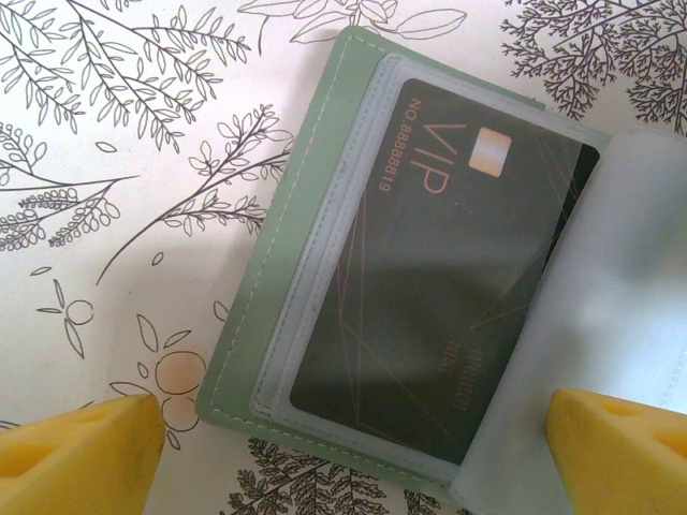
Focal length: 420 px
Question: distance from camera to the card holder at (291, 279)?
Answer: Roughly 3.9in

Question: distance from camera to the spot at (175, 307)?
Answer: Roughly 4.2in

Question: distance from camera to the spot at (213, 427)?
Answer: Roughly 4.1in

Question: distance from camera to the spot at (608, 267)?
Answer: Roughly 3.8in

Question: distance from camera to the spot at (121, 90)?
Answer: Roughly 4.5in

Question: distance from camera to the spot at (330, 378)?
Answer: Roughly 3.8in

